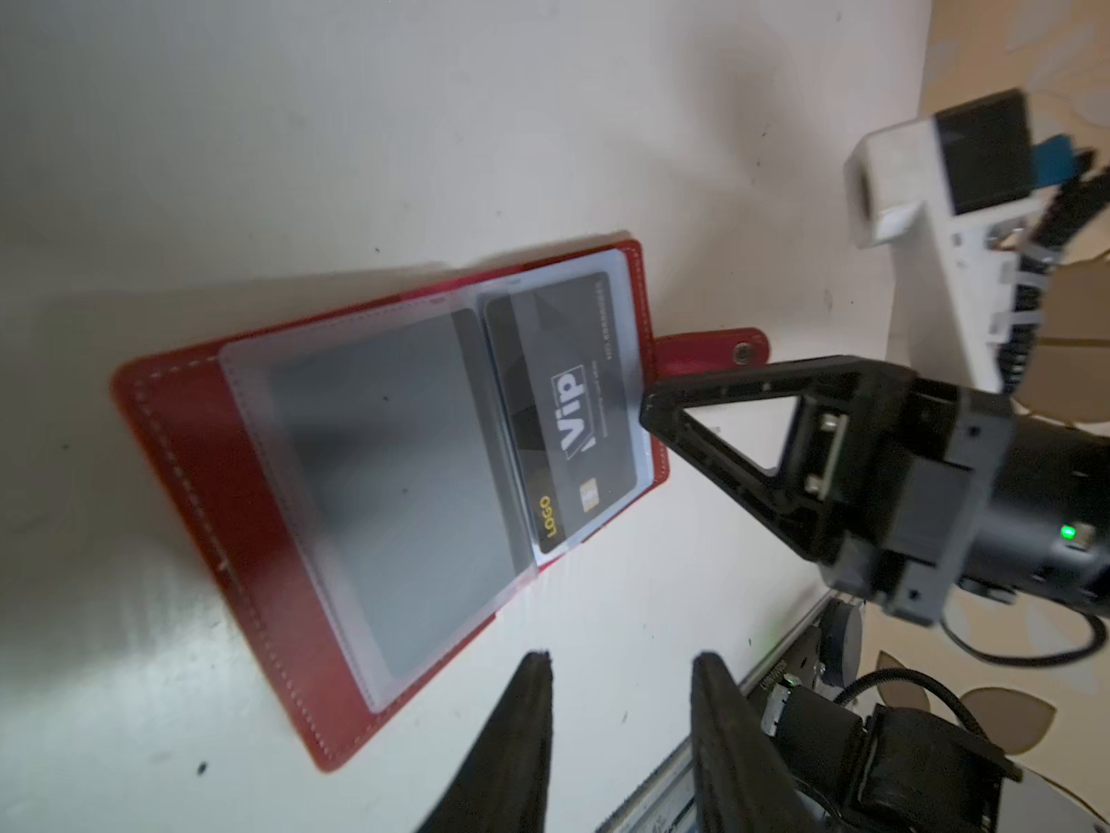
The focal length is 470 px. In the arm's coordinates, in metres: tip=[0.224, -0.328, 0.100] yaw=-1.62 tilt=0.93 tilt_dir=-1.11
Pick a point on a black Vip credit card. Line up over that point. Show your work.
Black Vip credit card: at (550, 325)
Going straight down, the gripper lands at: (435, 576)
Offset right in the picture ≈ 0.037 m
Offset up in the picture ≈ 0.075 m
Picture right, in the arm's axes = (cos(yaw), sin(yaw)) = (cos(-1.62), sin(-1.62)) = (-0.049, -0.999)
Picture up, in the arm's axes = (-sin(yaw), cos(yaw)) = (0.999, -0.049)
Move = offset right · picture right + offset up · picture up = 0.037 · (-0.049, -0.999) + 0.075 · (0.999, -0.049) = (0.073, -0.041) m
Goal = tip + move = (0.224, -0.328) + (0.073, -0.041) = (0.297, -0.369) m
Distance to move = √(0.073² + (-0.041)²) = 0.084 m
Lined up already (within 0.02 m)? 0.084 ≥ 0.02, so no
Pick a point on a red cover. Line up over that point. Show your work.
Red cover: at (171, 391)
Going straight down, the gripper lands at: (435, 576)
Offset right in the picture ≈ -0.058 m
Offset up in the picture ≈ 0.055 m
Picture right, in the arm's axes = (cos(yaw), sin(yaw)) = (cos(-1.62), sin(-1.62)) = (-0.049, -0.999)
Picture up, in the arm's axes = (-sin(yaw), cos(yaw)) = (0.999, -0.049)
Move = offset right · picture right + offset up · picture up = -0.058 · (-0.049, -0.999) + 0.055 · (0.999, -0.049) = (0.058, 0.055) m
Goal = tip + move = (0.224, -0.328) + (0.058, 0.055) = (0.282, -0.273) m
Distance to move = √(0.058² + 0.055²) = 0.080 m
Lined up already (within 0.02 m)? 0.080 ≥ 0.02, so no
